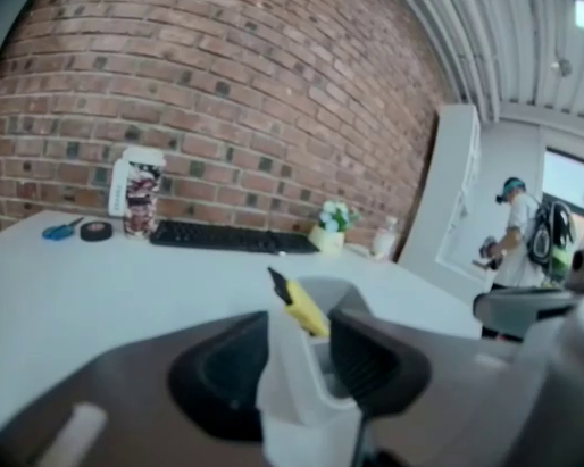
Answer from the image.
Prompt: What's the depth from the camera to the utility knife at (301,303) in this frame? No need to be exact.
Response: About 12cm.

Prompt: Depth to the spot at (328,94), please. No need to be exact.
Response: About 50cm.

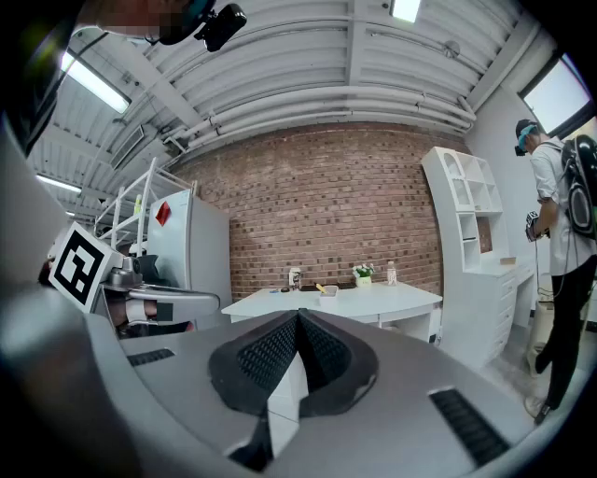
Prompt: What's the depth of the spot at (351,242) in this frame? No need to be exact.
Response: About 119cm.

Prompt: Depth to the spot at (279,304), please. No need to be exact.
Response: About 79cm.

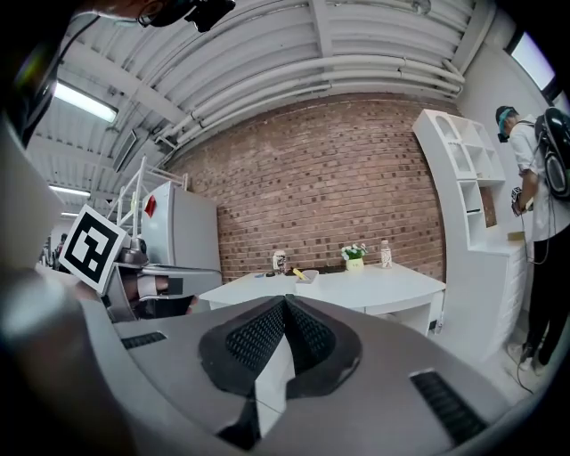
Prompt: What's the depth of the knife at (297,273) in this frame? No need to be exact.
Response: About 65cm.

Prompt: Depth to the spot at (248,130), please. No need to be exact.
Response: About 132cm.

